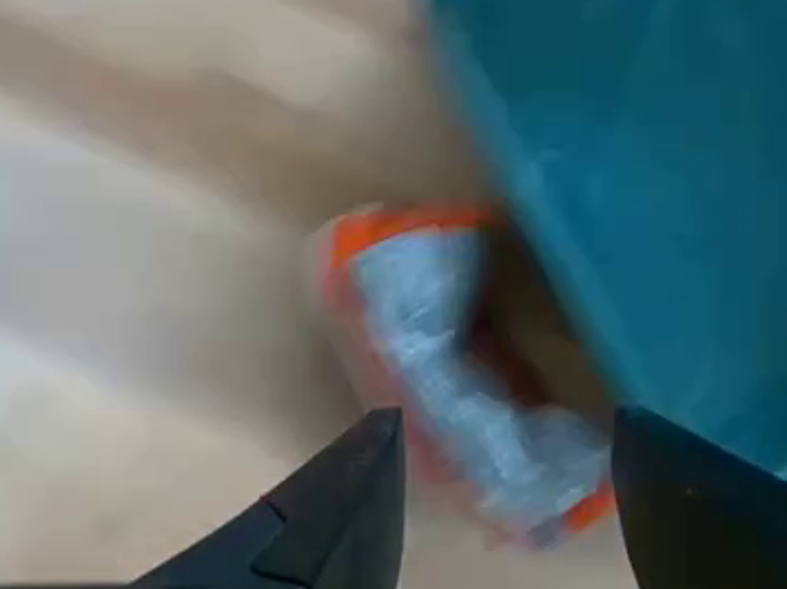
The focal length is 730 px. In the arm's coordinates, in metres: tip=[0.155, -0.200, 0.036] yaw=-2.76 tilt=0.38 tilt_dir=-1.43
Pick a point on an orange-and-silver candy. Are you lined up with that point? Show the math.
Orange-and-silver candy: pixel (448, 366)
Where the gripper would land: (494, 413)
Offset right in the picture ≈ -0.008 m
Offset up in the picture ≈ 0.009 m
Picture right, in the arm's axes = (cos(yaw), sin(yaw)) = (cos(-2.76), sin(-2.76)) = (-0.928, -0.372)
Picture up, in the arm's axes = (-sin(yaw), cos(yaw)) = (0.372, -0.928)
Move = offset right × picture right + offset up × picture up = -0.008 × (-0.928, -0.372) + 0.009 × (0.372, -0.928) = (0.011, -0.005) m
Goal = tip + move = (0.155, -0.200) + (0.011, -0.005) = (0.166, -0.205) m
Distance to move = √(0.011² + (-0.005)²) = 0.012 m
Lined up (within 0.02 m)? 0.012 < 0.02, so yes
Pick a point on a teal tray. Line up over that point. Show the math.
Teal tray: pixel (726, 180)
Where the gripper would land: (494, 413)
Offset right in the picture ≈ 0.058 m
Offset up in the picture ≈ 0.050 m
Picture right, in the arm's axes = (cos(yaw), sin(yaw)) = (cos(-2.76), sin(-2.76)) = (-0.928, -0.372)
Picture up, in the arm's axes = (-sin(yaw), cos(yaw)) = (0.372, -0.928)
Move = offset right × picture right + offset up × picture up = 0.058 × (-0.928, -0.372) + 0.050 × (0.372, -0.928) = (-0.035, -0.068) m
Goal = tip + move = (0.155, -0.200) + (-0.035, -0.068) = (0.120, -0.268) m
Distance to move = √((-0.035)² + (-0.068)²) = 0.076 m
Lined up already (within 0.02 m)? 0.076 ≥ 0.02, so no
